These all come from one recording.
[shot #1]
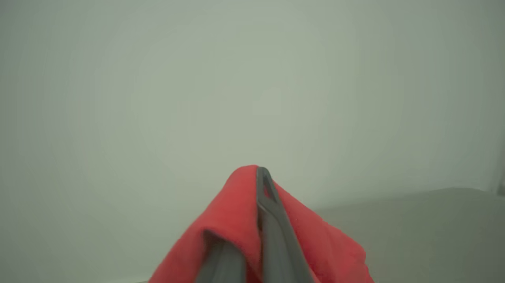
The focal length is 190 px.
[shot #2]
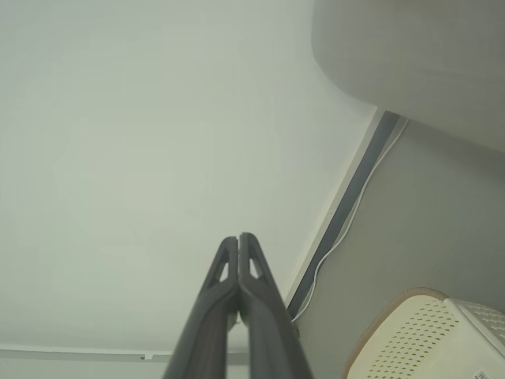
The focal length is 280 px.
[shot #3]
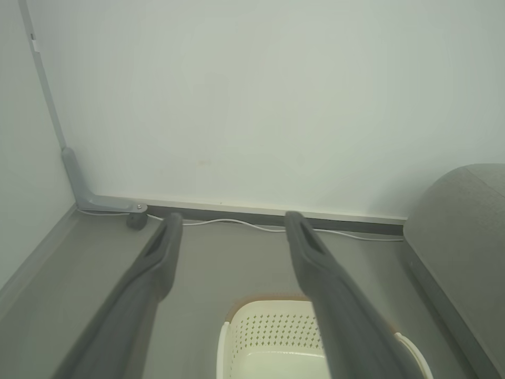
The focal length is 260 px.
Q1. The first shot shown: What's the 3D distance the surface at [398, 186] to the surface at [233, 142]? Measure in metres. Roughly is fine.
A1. Roughly 0.77 metres

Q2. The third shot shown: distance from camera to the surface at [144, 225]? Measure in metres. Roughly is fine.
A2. Roughly 0.83 metres

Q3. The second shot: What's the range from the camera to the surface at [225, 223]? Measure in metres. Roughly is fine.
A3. Roughly 0.77 metres

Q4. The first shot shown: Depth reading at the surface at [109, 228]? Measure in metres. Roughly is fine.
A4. Roughly 0.69 metres

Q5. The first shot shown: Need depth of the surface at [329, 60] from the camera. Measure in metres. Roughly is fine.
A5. Roughly 0.65 metres

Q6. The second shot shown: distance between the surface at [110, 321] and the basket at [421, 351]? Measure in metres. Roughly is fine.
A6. Roughly 0.81 metres

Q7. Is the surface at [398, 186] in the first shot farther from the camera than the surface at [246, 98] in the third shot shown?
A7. Yes

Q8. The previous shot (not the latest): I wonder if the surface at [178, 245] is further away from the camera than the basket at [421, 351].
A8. Yes

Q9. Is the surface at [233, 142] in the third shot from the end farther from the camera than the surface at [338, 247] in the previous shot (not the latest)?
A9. No

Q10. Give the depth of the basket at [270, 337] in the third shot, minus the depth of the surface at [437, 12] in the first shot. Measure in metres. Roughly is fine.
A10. -0.12 metres

